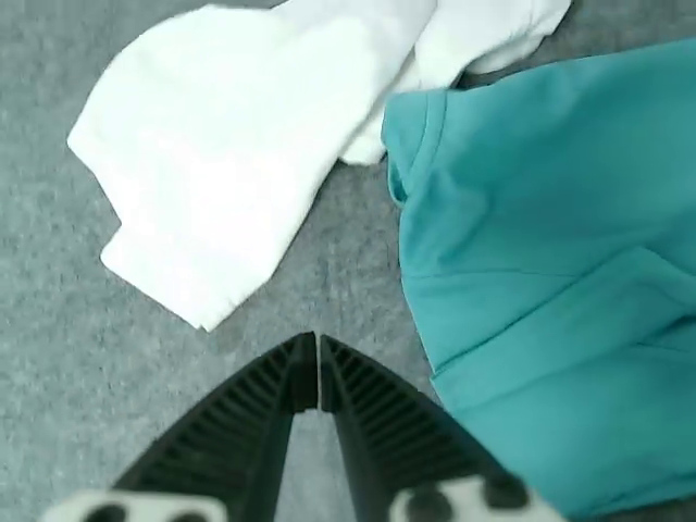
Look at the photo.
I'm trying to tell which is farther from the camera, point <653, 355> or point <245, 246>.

point <245, 246>

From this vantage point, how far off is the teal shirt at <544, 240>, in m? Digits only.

0.238

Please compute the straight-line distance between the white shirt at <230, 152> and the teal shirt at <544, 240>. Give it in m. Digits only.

0.167

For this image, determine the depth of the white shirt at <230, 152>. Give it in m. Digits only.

0.263

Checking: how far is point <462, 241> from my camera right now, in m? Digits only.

0.241

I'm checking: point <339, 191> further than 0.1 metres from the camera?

yes

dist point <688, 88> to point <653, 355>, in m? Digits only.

0.126

